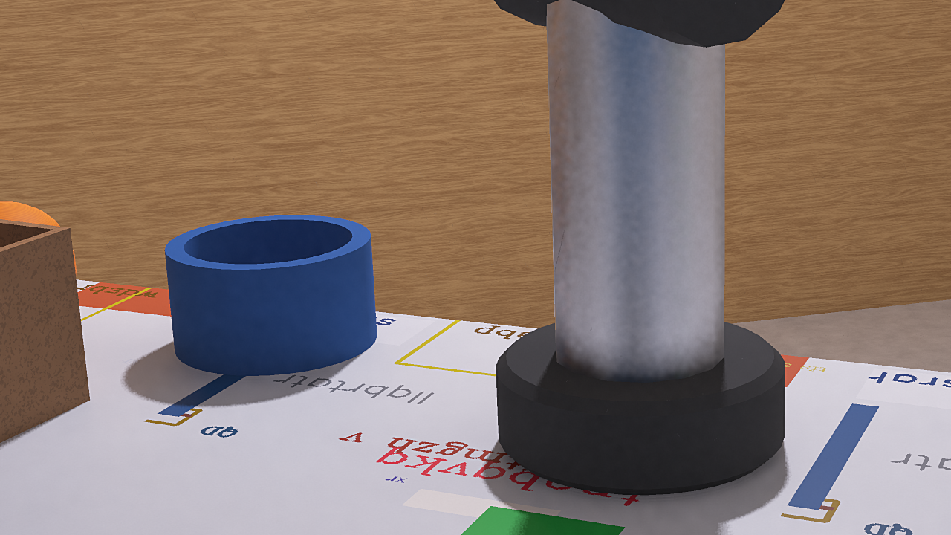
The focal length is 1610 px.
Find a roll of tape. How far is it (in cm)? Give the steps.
Pixel: (271, 297)
Opposite edges: (170, 303), (374, 287)
Apparent size = √((374 - 170)² + (303 - 287)²) = 205 px
Actual size ≈ 9.0 cm
Distance from the camera = focal length · actual size / apparent size = 1610 · 9.0 / 205 = 70.7 cm
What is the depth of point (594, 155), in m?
0.551
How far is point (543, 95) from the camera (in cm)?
346.6
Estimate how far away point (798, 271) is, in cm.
370.8
